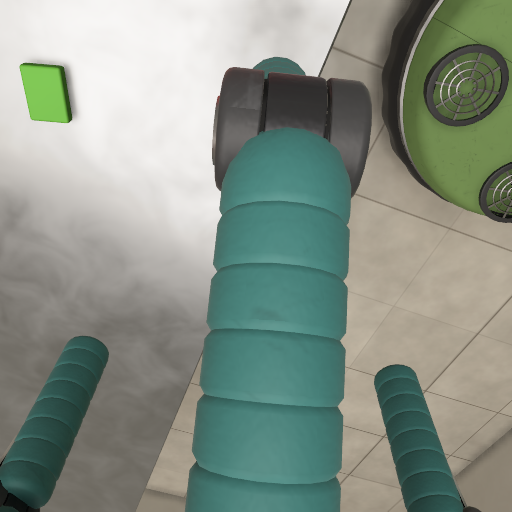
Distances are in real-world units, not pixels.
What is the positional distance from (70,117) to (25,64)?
0.042 meters

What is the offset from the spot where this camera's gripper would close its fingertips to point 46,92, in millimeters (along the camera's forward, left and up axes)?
(177, 143, 123)

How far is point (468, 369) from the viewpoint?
4.958ft

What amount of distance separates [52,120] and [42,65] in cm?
3.6

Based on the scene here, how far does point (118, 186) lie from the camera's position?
1.166ft

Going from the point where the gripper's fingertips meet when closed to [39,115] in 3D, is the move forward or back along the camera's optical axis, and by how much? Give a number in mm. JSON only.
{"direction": "forward", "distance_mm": 186}

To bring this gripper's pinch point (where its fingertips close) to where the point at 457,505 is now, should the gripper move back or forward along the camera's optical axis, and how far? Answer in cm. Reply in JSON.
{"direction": "back", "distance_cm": 2.2}

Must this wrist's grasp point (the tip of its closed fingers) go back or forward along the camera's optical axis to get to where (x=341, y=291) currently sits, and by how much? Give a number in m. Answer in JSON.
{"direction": "back", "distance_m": 0.089}

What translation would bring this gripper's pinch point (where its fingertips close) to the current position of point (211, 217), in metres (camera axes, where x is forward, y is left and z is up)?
(0.236, 0.035, 0.042)

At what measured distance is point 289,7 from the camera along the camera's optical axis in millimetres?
278

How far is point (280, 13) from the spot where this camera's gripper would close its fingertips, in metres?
0.222

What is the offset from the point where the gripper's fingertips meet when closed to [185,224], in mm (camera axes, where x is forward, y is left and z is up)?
(241, 57, 37)

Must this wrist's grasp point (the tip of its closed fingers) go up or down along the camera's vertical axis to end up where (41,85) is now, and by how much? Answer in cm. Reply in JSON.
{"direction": "up", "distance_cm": 12.7}

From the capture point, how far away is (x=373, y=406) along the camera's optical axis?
5.407 ft

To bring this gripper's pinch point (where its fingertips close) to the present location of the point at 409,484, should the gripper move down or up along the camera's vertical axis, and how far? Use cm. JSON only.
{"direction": "down", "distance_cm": 4.8}

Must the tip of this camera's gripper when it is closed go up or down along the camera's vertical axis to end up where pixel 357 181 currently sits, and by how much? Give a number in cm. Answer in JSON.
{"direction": "up", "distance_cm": 1.9}

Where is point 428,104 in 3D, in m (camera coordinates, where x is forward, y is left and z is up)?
(0.793, -0.306, 0.269)

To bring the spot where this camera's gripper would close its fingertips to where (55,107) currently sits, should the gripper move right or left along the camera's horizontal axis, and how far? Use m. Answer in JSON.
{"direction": "left", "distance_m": 0.139}

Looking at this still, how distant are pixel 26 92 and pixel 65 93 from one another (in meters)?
0.026

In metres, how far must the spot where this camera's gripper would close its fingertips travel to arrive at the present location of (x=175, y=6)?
0.231
